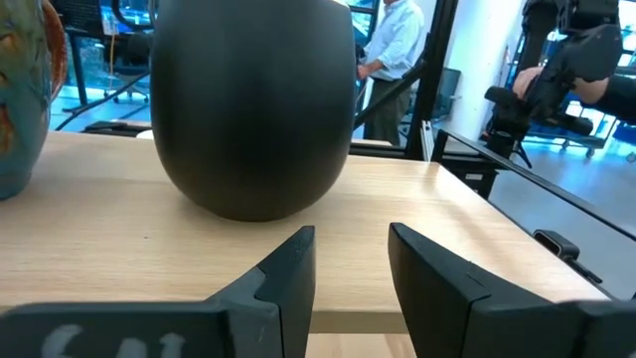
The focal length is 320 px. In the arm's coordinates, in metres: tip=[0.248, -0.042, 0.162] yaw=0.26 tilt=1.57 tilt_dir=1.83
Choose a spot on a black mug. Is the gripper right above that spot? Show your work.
Black mug: at (252, 109)
Going straight down, the gripper lands at: (335, 323)
Gap right in the picture ≈ -0.043 m
Gap up in the picture ≈ 0.041 m
Picture right, in the arm's axes = (cos(yaw), sin(yaw)) = (cos(0.26), sin(0.26)) = (0.966, 0.257)
Picture up, in the arm's axes = (-sin(yaw), cos(yaw)) = (-0.257, 0.966)
Move = gap right × picture right + gap up × picture up = -0.043 × (0.966, 0.257) + 0.041 × (-0.257, 0.966) = (-0.052, 0.029) m
Goal = tip + move = (0.248, -0.042) + (-0.052, 0.029) = (0.196, -0.013) m
Length of the move = √((-0.052)² + 0.029²) = 0.060 m
Lined up (within 0.02 m)? 0.060 ≥ 0.02, so no
